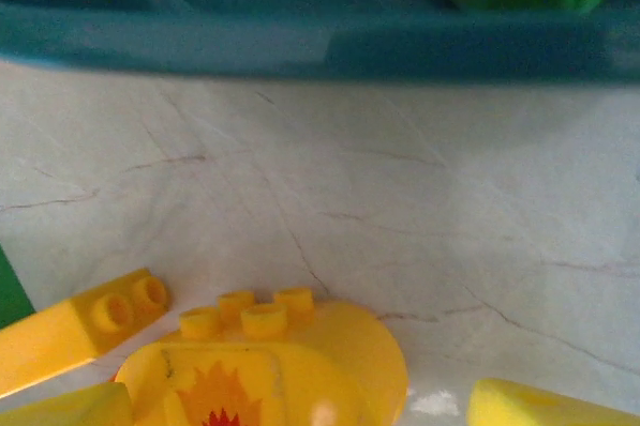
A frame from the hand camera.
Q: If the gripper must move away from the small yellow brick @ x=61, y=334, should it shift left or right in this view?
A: right
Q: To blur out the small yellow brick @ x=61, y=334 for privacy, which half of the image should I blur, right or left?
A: left
